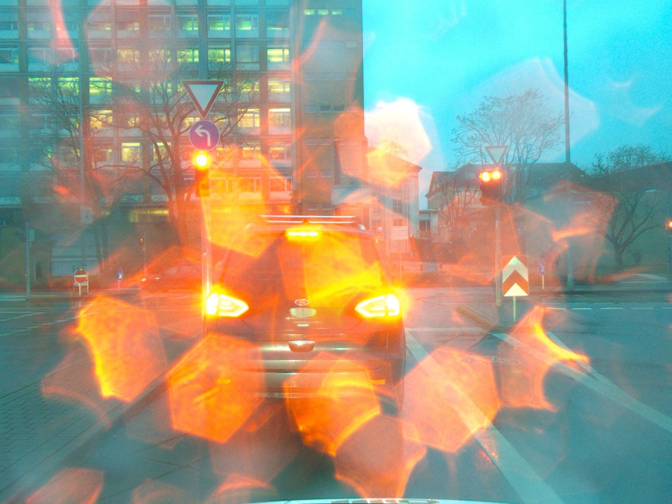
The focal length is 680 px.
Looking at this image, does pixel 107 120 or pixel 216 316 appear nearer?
pixel 216 316

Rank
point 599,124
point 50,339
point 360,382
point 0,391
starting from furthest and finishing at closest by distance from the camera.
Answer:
point 50,339 → point 599,124 → point 0,391 → point 360,382

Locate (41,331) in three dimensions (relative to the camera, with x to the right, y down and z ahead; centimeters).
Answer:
(-1235, 317, 2871)

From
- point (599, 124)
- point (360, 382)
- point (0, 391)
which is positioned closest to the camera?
point (360, 382)

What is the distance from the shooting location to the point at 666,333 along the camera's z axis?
12.2 metres

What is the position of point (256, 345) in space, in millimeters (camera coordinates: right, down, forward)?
(-643, 719, 5515)

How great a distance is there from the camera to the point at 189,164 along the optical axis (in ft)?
43.8

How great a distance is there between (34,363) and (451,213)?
849 inches

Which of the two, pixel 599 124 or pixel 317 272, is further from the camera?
pixel 599 124

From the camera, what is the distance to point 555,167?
42.6ft

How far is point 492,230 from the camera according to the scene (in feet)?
43.6

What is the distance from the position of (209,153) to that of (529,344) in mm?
6973

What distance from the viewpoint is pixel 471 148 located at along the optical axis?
16384 millimetres

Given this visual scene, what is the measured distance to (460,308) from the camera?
13.4 m

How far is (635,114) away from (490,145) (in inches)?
166

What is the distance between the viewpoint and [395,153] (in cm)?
1656

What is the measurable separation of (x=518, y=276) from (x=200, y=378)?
9033 millimetres

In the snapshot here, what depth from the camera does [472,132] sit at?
43.5 ft

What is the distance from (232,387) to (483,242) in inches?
345

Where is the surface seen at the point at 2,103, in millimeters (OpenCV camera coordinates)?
(-38159, -16207, 78358)

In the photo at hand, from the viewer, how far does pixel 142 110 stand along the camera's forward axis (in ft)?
43.0

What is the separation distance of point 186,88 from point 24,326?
62.6 ft

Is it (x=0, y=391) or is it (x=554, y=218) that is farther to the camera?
(x=554, y=218)
